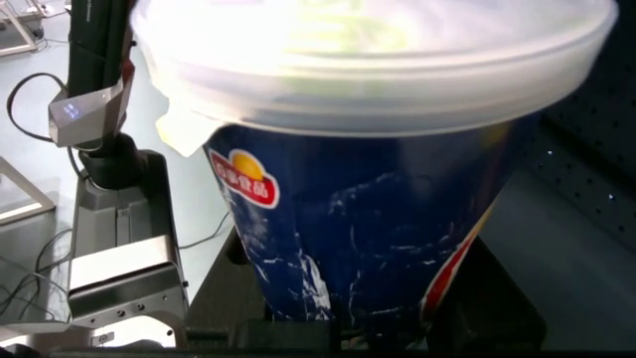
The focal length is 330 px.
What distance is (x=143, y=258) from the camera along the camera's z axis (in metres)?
0.477

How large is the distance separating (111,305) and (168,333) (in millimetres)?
99

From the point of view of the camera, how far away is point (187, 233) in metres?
1.382

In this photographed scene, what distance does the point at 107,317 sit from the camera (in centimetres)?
44.8

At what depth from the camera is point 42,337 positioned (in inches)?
14.50

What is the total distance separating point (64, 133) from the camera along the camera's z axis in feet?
1.406

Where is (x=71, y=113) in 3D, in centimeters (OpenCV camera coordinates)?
(-32.0, -8.3, 42.4)

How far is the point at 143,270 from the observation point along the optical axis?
0.463 meters

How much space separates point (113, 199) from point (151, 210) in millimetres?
67

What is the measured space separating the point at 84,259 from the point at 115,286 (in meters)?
0.070

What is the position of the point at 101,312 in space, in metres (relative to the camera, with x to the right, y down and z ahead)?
(-0.298, 0.188, 0.451)

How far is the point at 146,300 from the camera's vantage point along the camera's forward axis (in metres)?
0.467

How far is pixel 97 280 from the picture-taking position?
451mm

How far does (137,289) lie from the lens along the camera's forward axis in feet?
1.516

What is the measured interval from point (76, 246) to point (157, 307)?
0.160 meters

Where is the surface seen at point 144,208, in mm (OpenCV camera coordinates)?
(-285, 51, 540)
